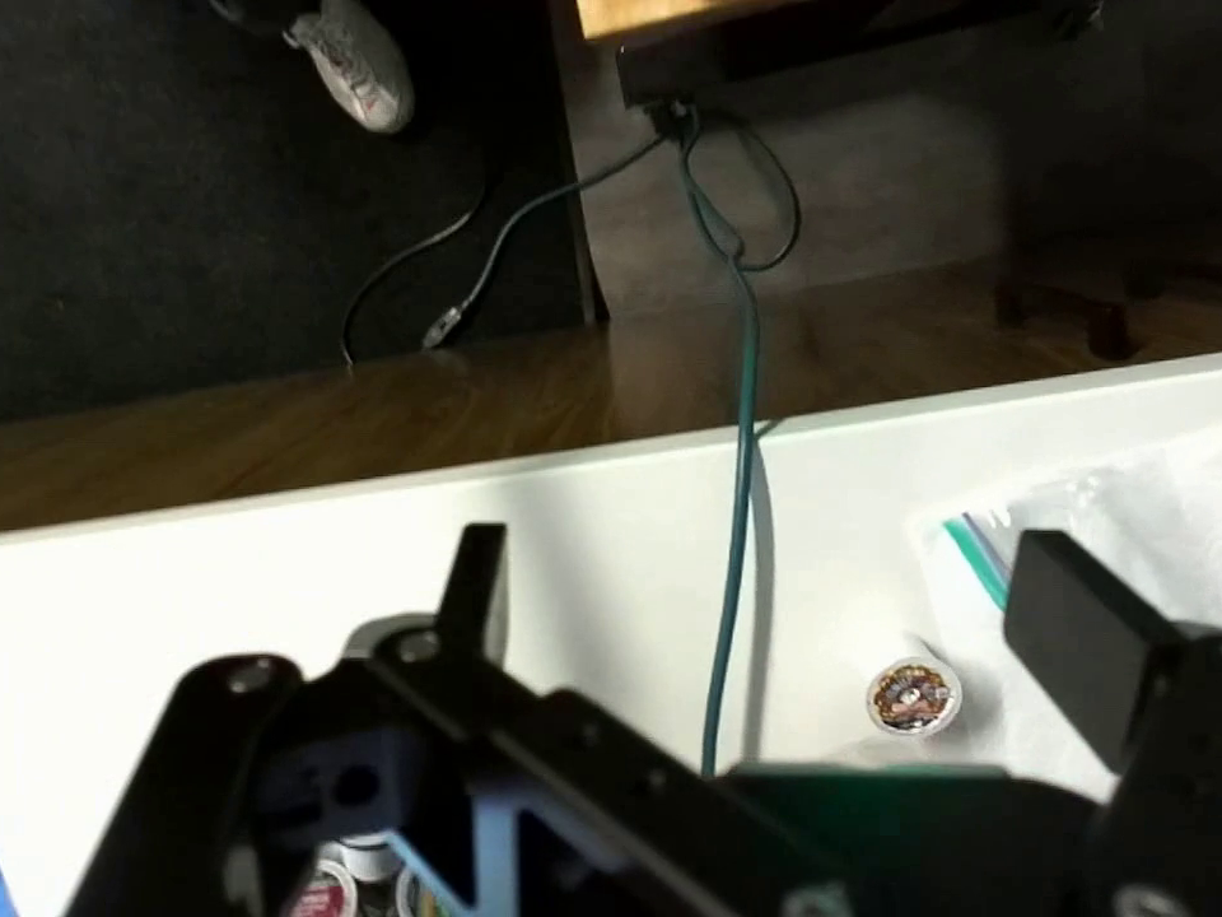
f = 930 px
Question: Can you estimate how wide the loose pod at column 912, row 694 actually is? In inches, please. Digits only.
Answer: 1.9

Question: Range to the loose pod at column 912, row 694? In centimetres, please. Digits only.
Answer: 49.8

